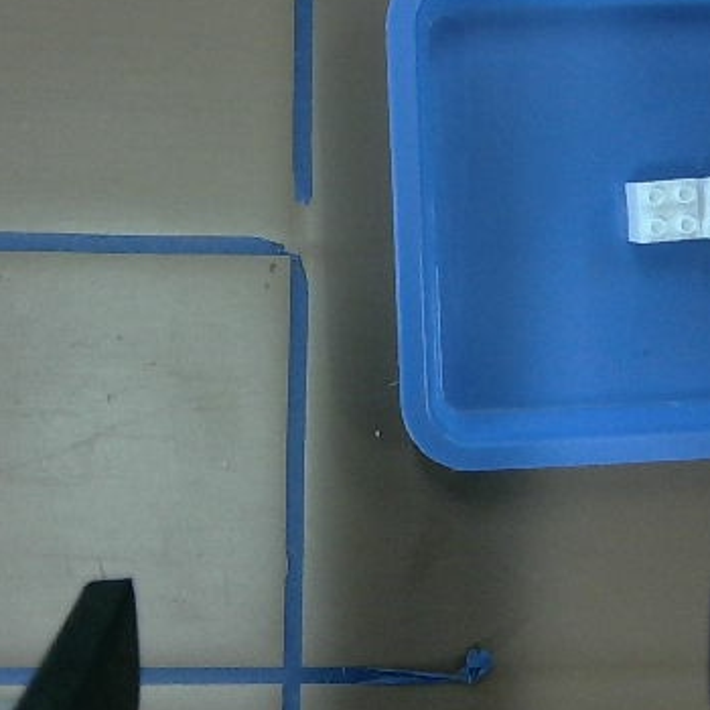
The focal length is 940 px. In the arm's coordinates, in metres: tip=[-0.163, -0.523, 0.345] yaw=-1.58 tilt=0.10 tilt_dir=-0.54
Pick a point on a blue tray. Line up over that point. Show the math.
Blue tray: at (564, 74)
Going straight down, the gripper lands at: (352, 337)
Offset right in the picture ≈ 0.118 m
Offset up in the picture ≈ 0.140 m
Picture right, in the arm's axes = (cos(yaw), sin(yaw)) = (cos(-1.58), sin(-1.58)) = (-0.009, -1.000)
Picture up, in the arm's axes = (-sin(yaw), cos(yaw)) = (1.000, -0.009)
Move = offset right * picture right + offset up * picture up = 0.118 * (-0.009, -1.000) + 0.140 * (1.000, -0.009) = (0.139, -0.119) m
Goal = tip + move = (-0.163, -0.523) + (0.139, -0.119) = (-0.024, -0.642) m
Length of the move = sqrt(0.139^2 + (-0.119)^2) = 0.183 m
Lined up before moving (within 0.02 m)? 0.183 >= 0.02, so no
